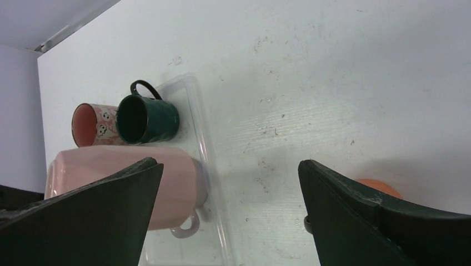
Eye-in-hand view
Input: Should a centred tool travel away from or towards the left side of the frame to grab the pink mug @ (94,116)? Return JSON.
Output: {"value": "towards"}
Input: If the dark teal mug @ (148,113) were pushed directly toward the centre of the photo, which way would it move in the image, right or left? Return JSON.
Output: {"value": "right"}
